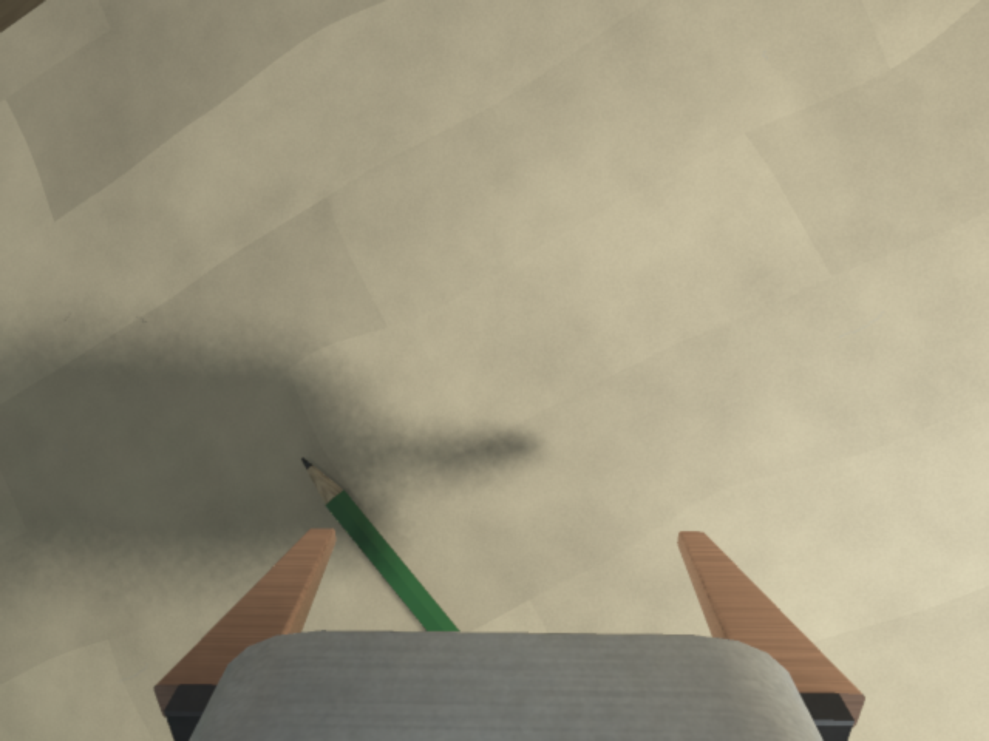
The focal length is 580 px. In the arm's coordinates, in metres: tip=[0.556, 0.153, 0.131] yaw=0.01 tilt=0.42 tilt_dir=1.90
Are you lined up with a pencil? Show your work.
Pencil: pixel (380, 553)
Going straight down, the gripper lands at: (527, 489)
Error right in the picture ≈ -0.049 m
Error up in the picture ≈ -0.022 m
Picture right, in the arm's axes = (cos(yaw), sin(yaw)) = (cos(0.01), sin(0.01)) = (1.000, 0.010)
Picture up, in the arm's axes = (-sin(yaw), cos(yaw)) = (-0.010, 1.000)
Move = error right * picture right + error up * picture up = -0.049 * (1.000, 0.010) + (-0.022) * (-0.010, 1.000) = (-0.049, -0.022) m
Goal = tip + move = (0.556, 0.153) + (-0.049, -0.022) = (0.507, 0.131) m
Length of the move = sqrt((-0.049)^2 + (-0.022)^2) = 0.054 m
Lined up (within 0.02 m)? 0.054 >= 0.02, so no
